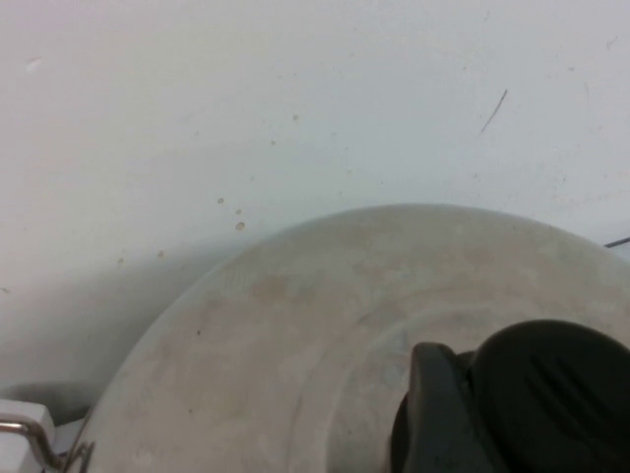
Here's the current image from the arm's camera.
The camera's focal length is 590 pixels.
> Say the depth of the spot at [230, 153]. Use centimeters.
Approx. 29.1 centimeters
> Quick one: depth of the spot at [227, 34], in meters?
Approx. 0.246 meters
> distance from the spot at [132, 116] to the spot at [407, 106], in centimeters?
Approx. 14.2 centimeters
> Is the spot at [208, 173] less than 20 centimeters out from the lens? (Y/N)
N
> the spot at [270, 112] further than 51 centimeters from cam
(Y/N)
N
